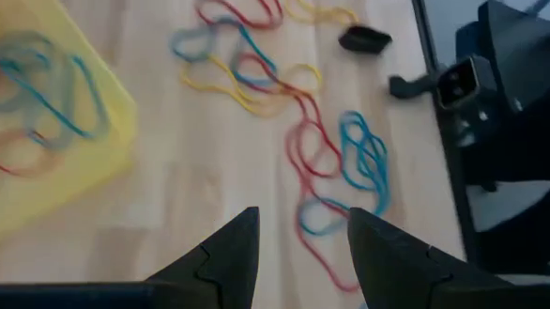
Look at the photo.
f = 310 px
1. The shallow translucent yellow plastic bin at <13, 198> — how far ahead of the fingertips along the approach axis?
about 0.077 metres
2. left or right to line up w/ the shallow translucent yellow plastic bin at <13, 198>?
left
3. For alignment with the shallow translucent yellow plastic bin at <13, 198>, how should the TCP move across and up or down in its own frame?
left: 0.179 metres, then down: 0.029 metres
